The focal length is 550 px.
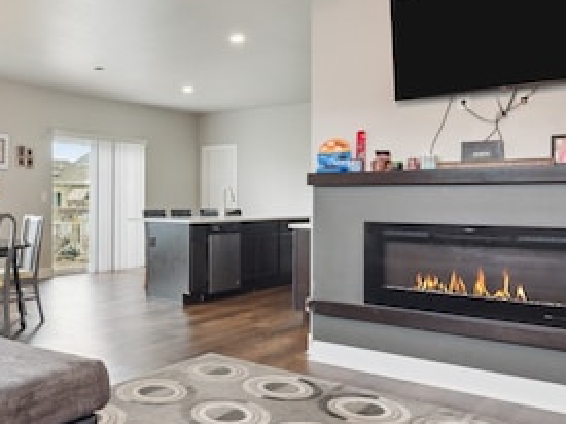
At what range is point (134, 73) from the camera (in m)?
6.42

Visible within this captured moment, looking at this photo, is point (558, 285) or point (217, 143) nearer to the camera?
point (558, 285)

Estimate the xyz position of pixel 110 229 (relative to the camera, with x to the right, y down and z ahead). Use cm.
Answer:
(-274, 28, 835)

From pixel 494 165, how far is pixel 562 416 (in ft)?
4.37

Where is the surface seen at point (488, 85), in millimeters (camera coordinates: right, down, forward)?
(1100, -728, 3548)

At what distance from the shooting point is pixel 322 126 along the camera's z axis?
160 inches

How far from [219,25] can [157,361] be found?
2920 mm

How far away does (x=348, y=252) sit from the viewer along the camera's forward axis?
390cm

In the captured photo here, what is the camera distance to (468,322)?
3.56m

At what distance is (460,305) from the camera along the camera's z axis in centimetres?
364

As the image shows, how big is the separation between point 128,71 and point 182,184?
3637 millimetres

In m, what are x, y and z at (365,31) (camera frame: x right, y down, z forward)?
(0.49, -1.21, 3.94)

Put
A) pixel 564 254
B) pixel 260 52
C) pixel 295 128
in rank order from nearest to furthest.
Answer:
pixel 564 254
pixel 260 52
pixel 295 128

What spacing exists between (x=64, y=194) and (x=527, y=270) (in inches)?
245

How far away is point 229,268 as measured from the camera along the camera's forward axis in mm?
6227

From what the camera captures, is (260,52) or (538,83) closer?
(538,83)

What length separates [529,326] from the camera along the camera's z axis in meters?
3.45

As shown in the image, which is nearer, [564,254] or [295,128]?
[564,254]

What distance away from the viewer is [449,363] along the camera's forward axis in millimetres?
3655

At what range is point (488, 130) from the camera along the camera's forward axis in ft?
11.9

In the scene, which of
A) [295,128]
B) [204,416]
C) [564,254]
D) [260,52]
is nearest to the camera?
[204,416]

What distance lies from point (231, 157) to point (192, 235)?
13.7ft

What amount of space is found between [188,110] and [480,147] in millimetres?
6635
